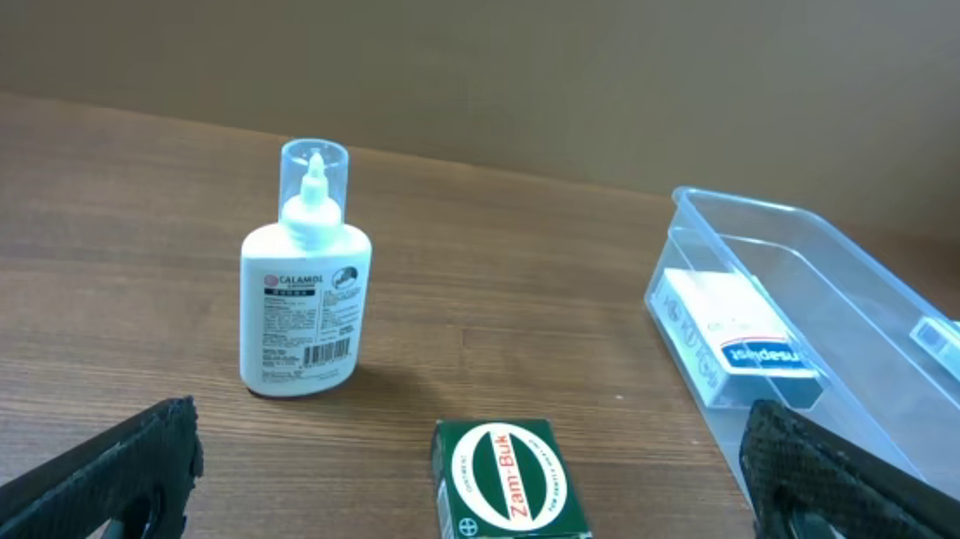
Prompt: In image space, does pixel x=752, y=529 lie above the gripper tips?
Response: No

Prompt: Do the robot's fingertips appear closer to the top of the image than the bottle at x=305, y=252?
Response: No

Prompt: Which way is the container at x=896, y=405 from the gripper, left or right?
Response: Right

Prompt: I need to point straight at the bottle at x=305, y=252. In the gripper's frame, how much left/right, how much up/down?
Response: Left: 7.8 centimeters, then down: 5.4 centimeters

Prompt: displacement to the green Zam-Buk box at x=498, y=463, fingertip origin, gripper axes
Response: Right: 1.2 centimeters, then down: 14.7 centimeters, then forward: 12.1 centimeters

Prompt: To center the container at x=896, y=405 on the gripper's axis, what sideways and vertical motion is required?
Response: Right: 27.5 centimeters, then down: 19.2 centimeters

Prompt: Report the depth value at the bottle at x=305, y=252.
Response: 26.2 centimeters

